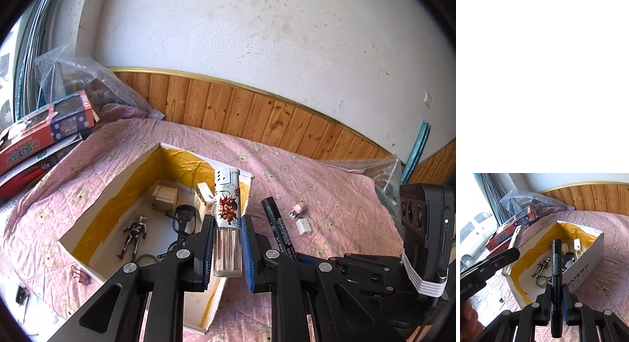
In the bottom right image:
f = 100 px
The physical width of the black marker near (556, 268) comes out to 0.014 m.
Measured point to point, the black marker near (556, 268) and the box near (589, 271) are 0.204 m apart.
